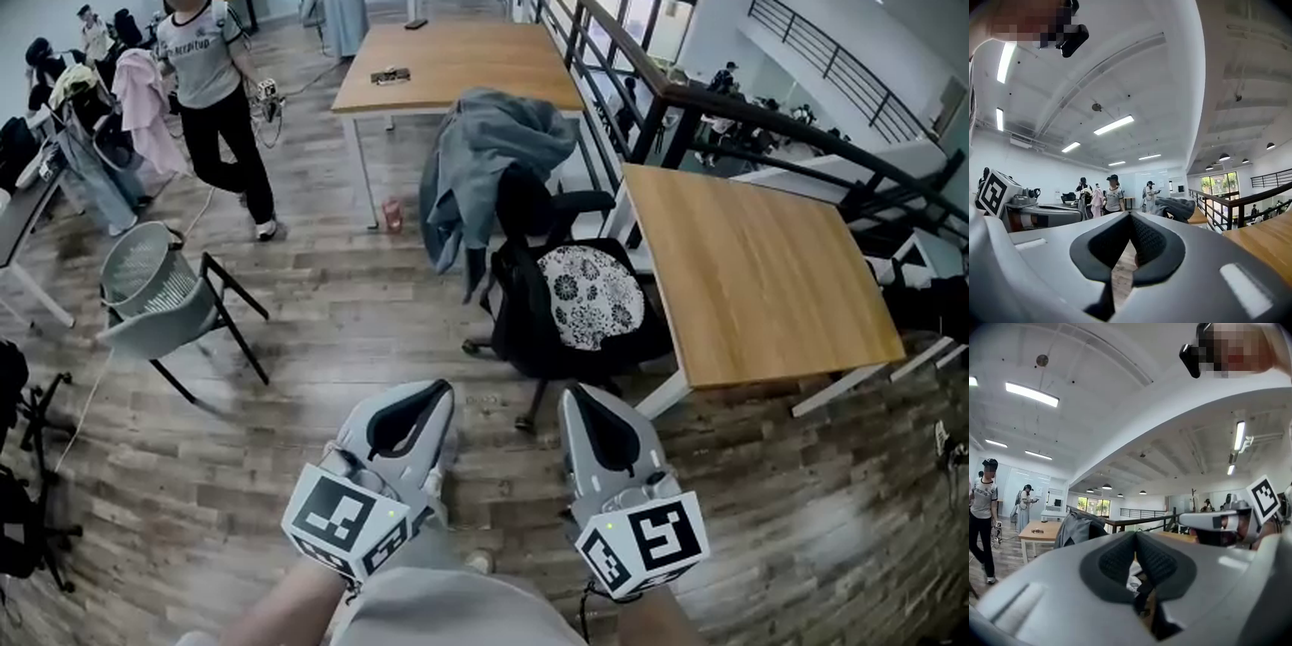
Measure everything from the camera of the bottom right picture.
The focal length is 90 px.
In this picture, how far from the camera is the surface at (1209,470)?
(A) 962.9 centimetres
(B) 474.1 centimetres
B
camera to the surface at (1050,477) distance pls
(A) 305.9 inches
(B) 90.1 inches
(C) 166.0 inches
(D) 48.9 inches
C
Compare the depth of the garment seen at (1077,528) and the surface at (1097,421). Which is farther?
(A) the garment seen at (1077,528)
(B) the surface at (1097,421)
B
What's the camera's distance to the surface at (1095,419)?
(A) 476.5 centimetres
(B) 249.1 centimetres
B
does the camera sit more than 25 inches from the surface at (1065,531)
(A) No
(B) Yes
A
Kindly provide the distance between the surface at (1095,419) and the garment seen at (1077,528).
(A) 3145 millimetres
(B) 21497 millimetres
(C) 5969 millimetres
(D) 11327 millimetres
A
